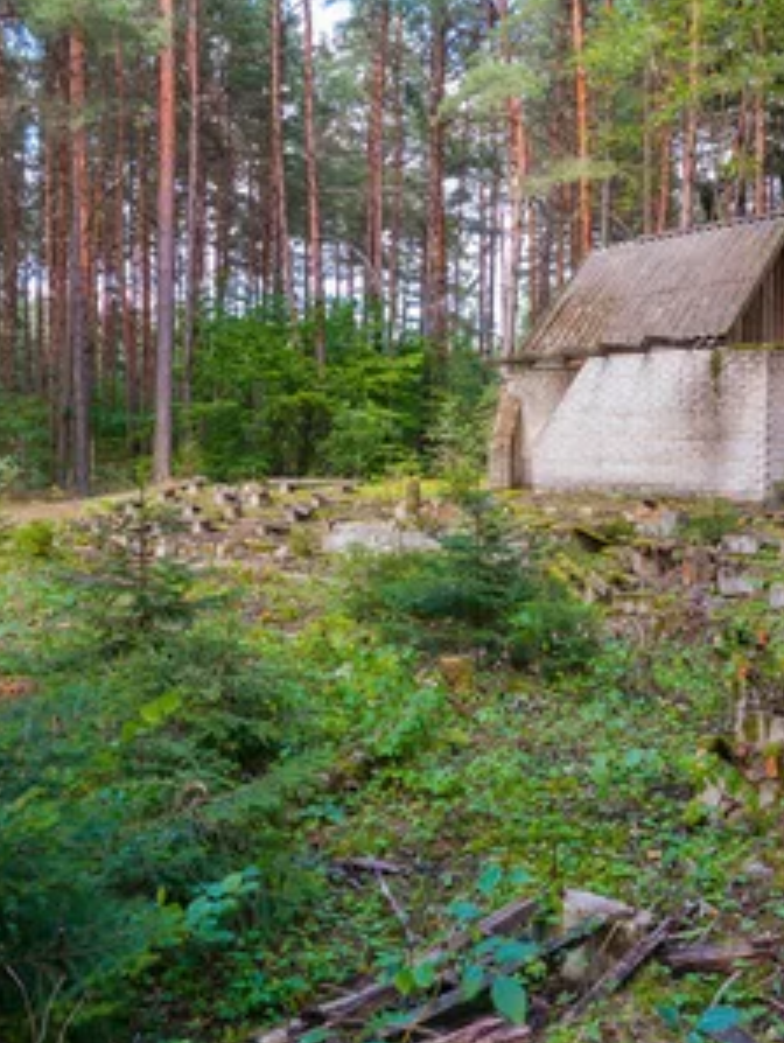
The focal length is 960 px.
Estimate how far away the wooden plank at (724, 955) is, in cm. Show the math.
Edge pixels: (658, 957), (777, 956)
True size ≈ 37.7 cm
Apparent size = sqrt((777 - 658)^2 + (957 - 956)^2) = 119 px
Depth = focal length * true size / apparent size = 960 * 37.7 / 119 = 304.1 cm
